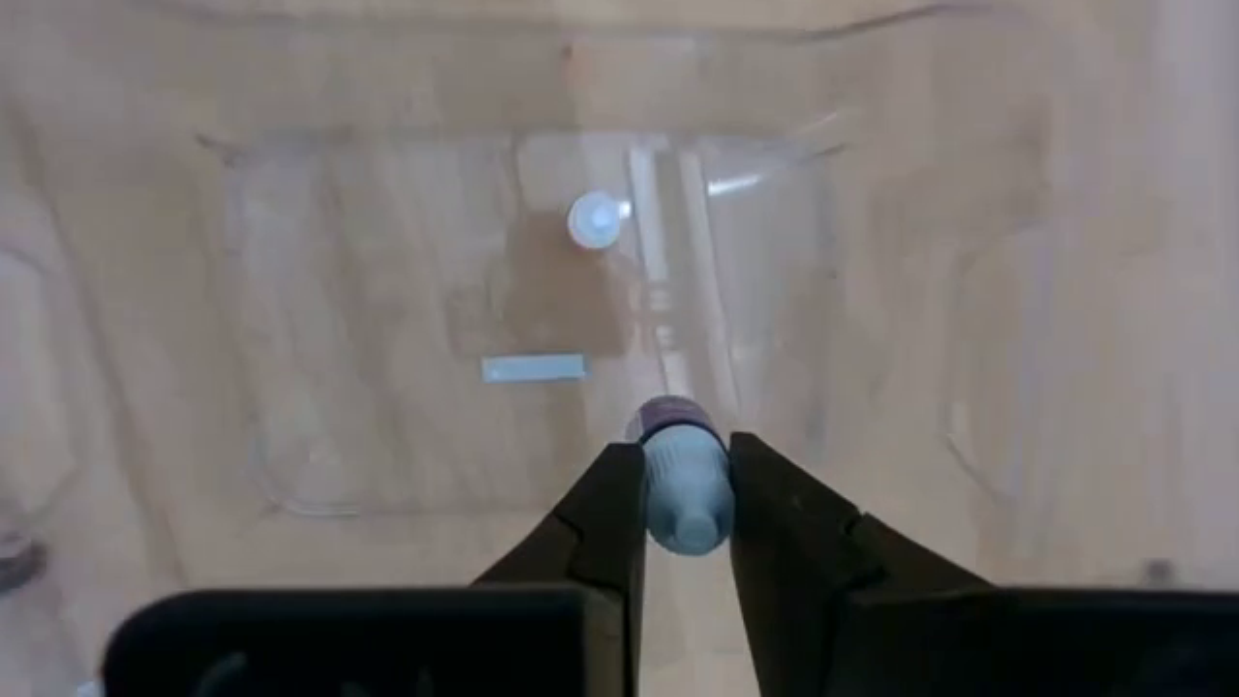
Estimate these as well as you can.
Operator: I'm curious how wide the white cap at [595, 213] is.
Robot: 1.9 cm
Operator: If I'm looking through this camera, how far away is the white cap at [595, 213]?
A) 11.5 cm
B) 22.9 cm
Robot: B
